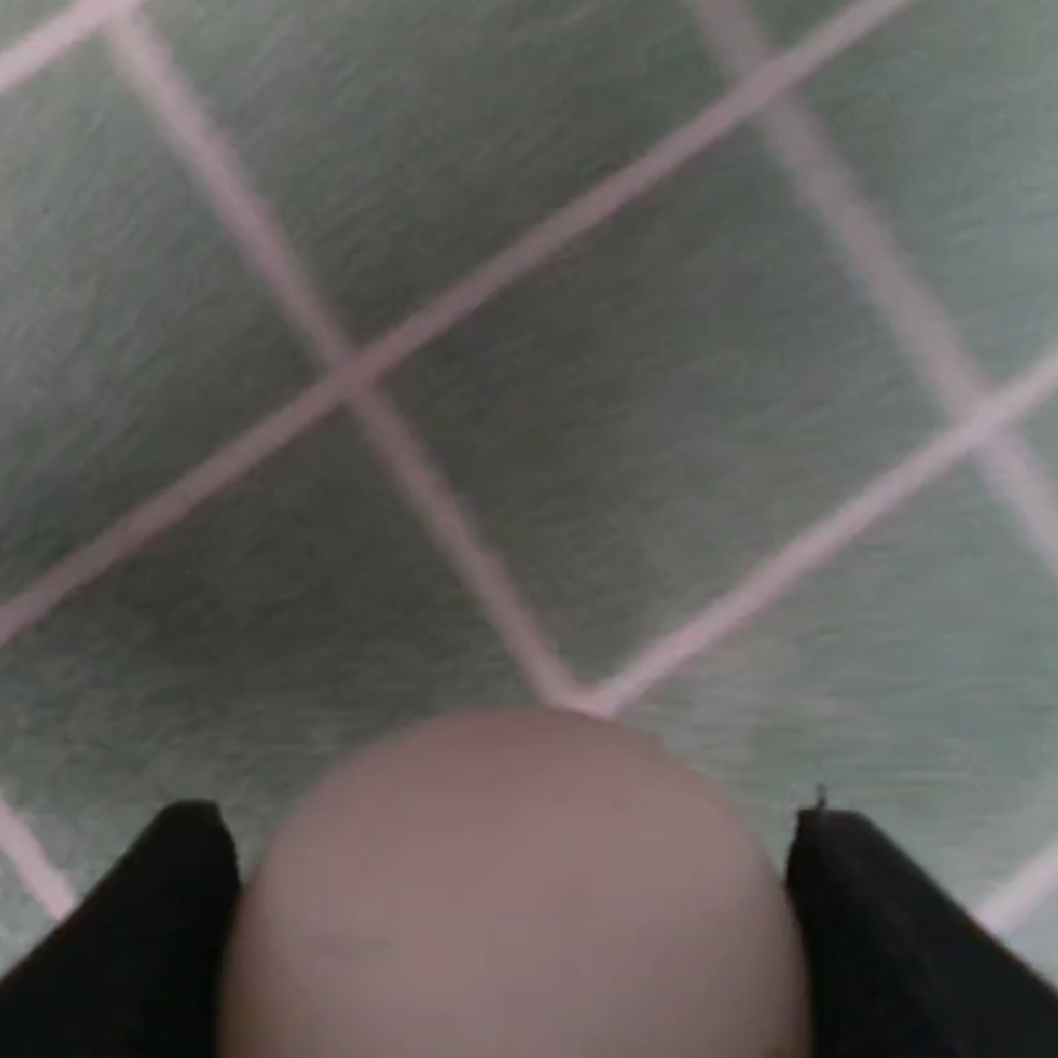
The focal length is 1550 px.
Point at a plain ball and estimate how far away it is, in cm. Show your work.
Pixel: (519, 965)
Edge pixels: (235, 925), (795, 925)
Apparent size = 795 - 235 = 560 px
True size ≈ 3.6 cm
Distance = focal length · true size / apparent size = 1550 · 3.6 / 560 = 10.0 cm
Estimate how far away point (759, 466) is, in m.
0.145
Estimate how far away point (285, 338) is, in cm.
13.8
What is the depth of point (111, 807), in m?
0.136
